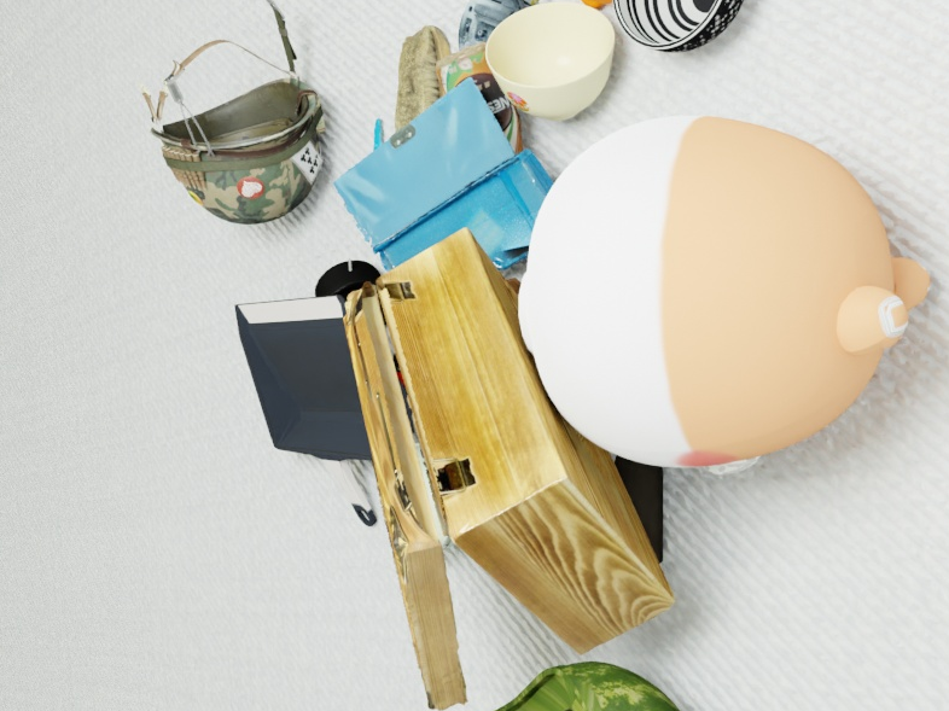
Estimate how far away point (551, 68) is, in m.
0.99
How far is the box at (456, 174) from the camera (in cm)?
109.3
